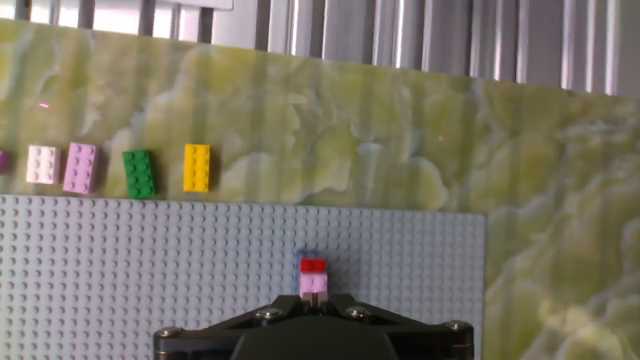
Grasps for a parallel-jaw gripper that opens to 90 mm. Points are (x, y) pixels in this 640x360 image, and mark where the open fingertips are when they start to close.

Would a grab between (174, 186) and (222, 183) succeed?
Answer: Yes

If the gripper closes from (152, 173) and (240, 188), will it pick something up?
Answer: No

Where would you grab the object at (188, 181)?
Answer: [[169, 168], [226, 169]]

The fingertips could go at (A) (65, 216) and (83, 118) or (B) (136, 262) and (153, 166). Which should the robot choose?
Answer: A

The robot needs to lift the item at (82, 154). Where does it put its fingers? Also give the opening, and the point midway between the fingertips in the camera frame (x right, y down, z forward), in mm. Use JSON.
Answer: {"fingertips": [[78, 221], [90, 115]], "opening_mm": 71, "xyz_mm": [-159, -5, 303]}

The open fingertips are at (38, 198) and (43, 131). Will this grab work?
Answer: Yes

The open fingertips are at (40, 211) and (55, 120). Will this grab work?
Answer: Yes

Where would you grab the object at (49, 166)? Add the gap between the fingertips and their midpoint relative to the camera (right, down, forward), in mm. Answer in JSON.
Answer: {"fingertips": [[30, 216], [58, 114]], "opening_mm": 69, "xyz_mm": [-184, -7, 299]}

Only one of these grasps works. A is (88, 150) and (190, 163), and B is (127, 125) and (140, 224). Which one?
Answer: B

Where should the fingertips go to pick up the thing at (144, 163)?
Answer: [[110, 177], [171, 171]]

